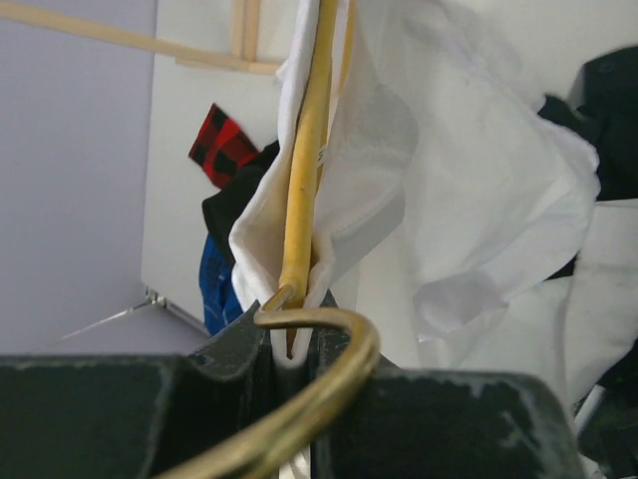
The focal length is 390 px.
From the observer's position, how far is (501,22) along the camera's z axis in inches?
15.10

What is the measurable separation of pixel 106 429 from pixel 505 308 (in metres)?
0.454

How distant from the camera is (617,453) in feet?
0.960

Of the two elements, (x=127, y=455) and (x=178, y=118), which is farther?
(x=178, y=118)

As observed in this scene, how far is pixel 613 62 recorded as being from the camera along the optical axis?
1.114 ft

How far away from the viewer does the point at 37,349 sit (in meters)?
0.656

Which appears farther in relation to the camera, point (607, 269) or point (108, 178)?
point (108, 178)

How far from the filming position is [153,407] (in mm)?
34

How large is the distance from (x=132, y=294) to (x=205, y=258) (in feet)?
1.169

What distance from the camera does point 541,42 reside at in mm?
371

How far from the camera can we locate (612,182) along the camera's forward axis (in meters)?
0.348

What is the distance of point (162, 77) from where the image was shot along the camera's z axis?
2.121 ft

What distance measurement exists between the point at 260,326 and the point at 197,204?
0.606 metres

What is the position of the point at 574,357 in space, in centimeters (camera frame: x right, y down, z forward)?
(25.9, 11.7, 38.9)

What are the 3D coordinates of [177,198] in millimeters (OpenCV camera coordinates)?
(-247, -77, 688)

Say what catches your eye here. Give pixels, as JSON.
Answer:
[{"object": "hanger", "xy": [308, 141]}]

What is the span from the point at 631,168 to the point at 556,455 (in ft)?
1.329

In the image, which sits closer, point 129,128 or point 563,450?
point 563,450
